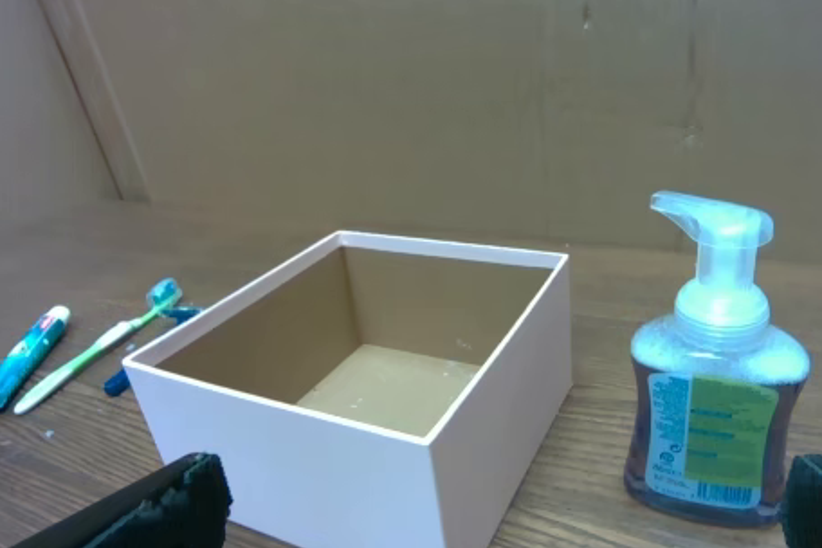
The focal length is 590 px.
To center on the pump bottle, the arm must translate right.
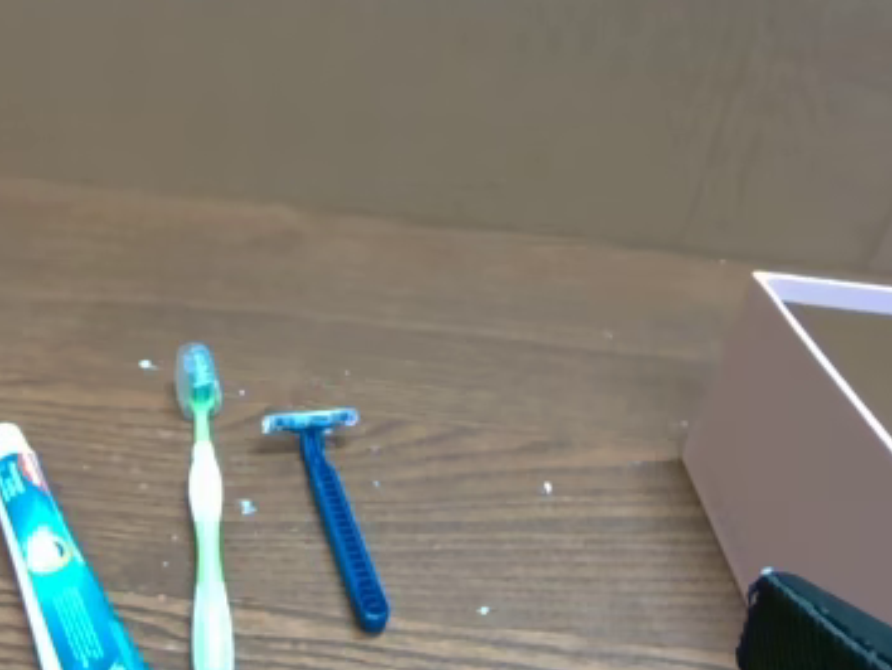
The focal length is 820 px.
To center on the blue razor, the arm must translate left.
